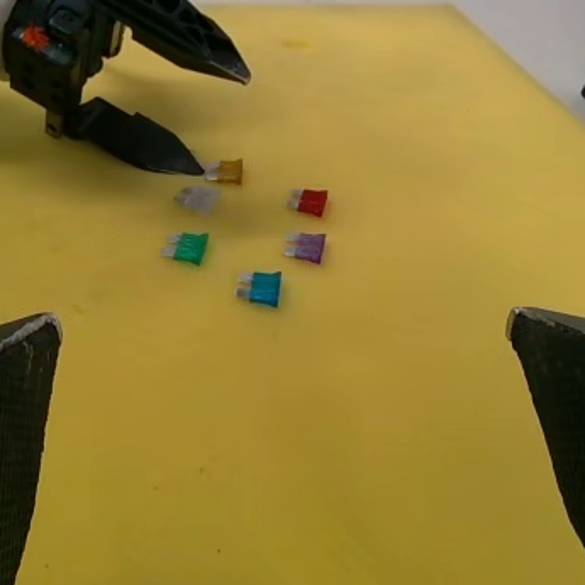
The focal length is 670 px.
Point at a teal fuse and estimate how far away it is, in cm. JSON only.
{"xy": [258, 287], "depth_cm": 29.7}
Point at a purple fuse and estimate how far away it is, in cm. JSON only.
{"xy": [307, 248], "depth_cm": 32.4}
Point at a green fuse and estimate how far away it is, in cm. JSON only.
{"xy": [187, 248], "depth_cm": 31.0}
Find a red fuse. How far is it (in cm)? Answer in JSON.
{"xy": [312, 202], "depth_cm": 35.1}
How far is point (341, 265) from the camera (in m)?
0.320
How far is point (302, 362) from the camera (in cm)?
26.9
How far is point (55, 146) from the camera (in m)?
0.361
